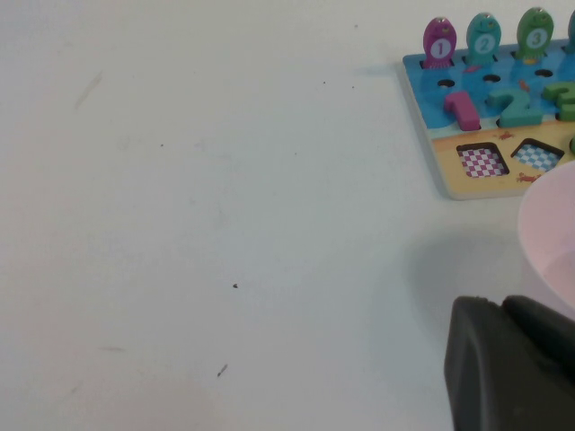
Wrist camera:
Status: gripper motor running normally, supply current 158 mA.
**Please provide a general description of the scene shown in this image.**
The image shows a pale, mostly empty surface with scattered dark marks. Several items are gathered along the right side, including a colorful children's puzzle board and a light pink, rounded container. A dark object, which appears to be part of a gripper, extends into the lower right corner.

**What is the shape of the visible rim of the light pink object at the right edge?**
The visible rim is curved, like part of a circle.

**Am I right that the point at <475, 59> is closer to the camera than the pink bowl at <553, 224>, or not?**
no

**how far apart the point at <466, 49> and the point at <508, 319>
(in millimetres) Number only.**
444

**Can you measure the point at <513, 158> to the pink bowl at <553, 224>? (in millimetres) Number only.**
91

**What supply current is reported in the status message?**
158 mA

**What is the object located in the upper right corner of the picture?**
A colorful number puzzle board

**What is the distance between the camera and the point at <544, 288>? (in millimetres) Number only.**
247

